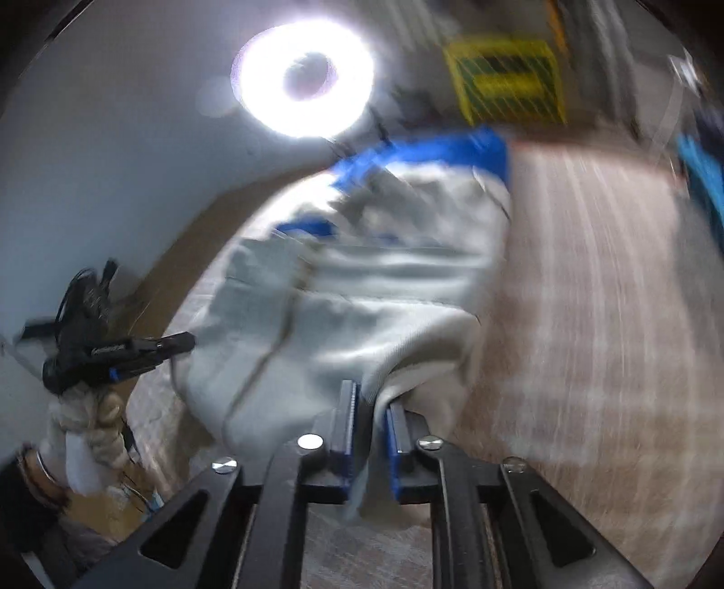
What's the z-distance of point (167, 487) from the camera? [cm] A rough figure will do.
22 cm
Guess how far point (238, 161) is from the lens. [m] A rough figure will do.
1.95 m
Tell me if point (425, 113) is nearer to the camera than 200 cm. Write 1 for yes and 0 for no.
1
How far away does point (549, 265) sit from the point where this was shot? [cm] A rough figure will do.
20 cm
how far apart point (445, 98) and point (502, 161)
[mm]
722 mm
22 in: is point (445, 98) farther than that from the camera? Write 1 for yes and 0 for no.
1
